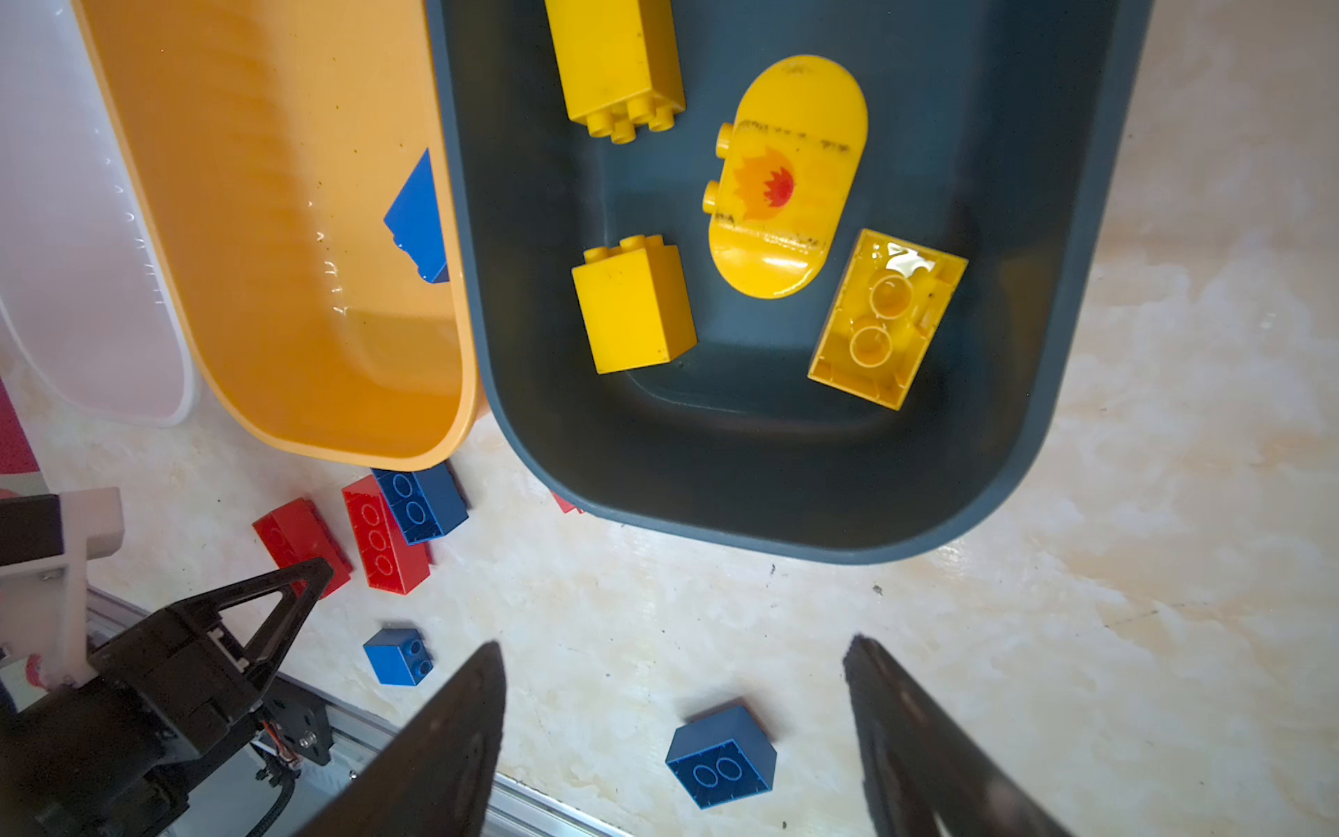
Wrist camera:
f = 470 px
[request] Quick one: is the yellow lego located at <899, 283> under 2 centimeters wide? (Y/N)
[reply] N
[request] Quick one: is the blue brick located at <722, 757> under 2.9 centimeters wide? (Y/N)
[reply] N
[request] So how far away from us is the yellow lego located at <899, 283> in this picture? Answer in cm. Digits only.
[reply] 14.8
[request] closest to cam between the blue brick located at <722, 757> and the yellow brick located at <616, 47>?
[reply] yellow brick
